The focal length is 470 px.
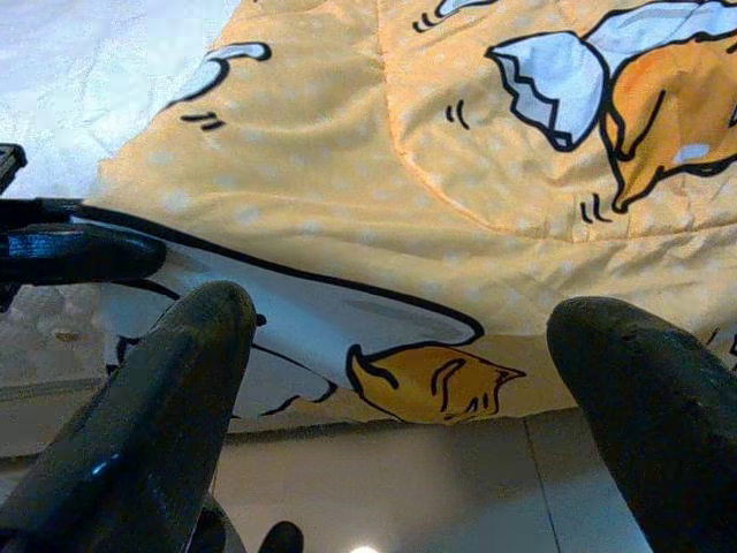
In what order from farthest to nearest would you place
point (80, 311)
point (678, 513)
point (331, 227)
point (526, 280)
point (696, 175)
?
point (80, 311) > point (696, 175) > point (526, 280) > point (331, 227) > point (678, 513)

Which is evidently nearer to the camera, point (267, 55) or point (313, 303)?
point (313, 303)

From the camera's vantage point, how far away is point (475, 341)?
0.298 m

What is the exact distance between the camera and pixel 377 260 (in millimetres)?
256

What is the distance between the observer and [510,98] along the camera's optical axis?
1.242ft

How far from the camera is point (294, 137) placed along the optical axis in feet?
0.918

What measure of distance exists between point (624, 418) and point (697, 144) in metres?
0.395

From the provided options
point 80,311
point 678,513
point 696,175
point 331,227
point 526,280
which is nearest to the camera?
point 678,513

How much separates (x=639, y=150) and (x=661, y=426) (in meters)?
0.367

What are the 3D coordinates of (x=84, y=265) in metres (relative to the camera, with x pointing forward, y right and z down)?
(0.201, -0.122, -0.003)

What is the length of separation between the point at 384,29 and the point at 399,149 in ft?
0.517

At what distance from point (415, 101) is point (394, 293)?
0.181 metres

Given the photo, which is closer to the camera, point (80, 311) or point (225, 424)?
point (225, 424)

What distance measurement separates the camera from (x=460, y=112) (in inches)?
14.38

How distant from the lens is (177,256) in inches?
8.74

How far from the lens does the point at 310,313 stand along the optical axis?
255 millimetres

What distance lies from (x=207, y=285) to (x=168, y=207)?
0.138m

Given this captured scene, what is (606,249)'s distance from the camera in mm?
338

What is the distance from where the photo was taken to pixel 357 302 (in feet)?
0.836

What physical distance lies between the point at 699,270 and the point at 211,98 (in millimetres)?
360

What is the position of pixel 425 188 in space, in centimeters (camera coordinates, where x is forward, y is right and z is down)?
(31.9, 3.9, -5.8)

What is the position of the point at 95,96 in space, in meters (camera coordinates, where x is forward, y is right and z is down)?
(0.536, -0.314, -0.204)

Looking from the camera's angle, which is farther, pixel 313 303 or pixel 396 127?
pixel 396 127
